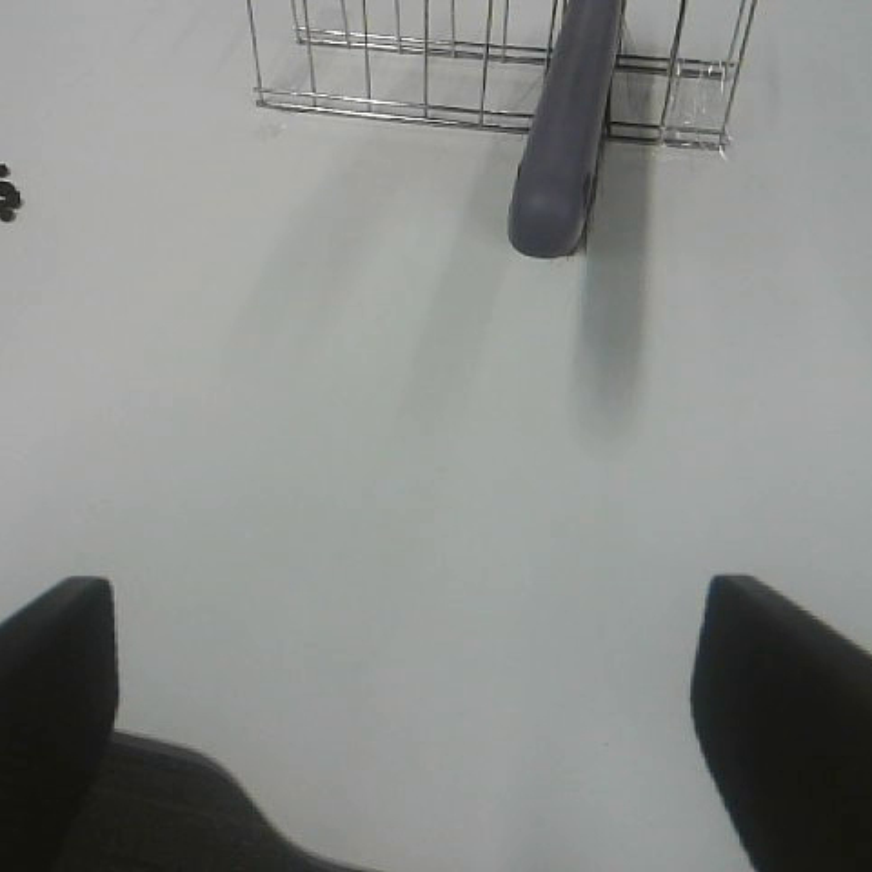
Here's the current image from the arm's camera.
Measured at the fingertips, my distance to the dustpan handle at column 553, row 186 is 238 millimeters.
